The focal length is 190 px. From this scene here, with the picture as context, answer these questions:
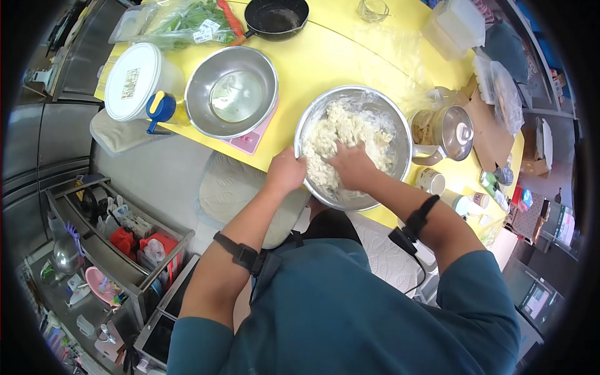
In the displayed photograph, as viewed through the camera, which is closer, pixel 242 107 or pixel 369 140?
pixel 242 107

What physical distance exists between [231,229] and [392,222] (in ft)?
1.728

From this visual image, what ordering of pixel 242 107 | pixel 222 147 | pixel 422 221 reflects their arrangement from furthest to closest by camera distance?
pixel 222 147 > pixel 242 107 > pixel 422 221

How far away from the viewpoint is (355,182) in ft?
1.425

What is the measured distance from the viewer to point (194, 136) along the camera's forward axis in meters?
0.511

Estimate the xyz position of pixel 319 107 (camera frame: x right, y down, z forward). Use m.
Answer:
(0.061, -0.201, 0.451)

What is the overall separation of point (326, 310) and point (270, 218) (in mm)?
196

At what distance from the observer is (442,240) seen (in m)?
0.244

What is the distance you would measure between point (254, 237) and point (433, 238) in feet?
1.045

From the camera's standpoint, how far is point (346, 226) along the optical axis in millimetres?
719

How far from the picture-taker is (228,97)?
1.510 ft

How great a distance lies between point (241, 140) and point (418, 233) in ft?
1.581

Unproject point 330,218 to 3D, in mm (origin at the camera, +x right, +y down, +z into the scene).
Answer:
(148, 132, 797)

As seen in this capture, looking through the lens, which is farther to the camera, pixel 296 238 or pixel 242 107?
pixel 296 238

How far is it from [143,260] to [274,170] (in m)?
1.318

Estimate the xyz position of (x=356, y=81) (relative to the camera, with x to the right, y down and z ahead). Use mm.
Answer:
(189, -325, 509)

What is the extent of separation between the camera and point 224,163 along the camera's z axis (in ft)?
2.241

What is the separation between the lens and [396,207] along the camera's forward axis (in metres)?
0.345

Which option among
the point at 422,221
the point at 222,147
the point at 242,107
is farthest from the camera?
the point at 222,147

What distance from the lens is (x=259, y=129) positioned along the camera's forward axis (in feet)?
1.619

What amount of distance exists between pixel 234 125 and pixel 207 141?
12.2 cm

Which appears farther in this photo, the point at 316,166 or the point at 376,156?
the point at 376,156

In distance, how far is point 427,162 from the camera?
1.438ft
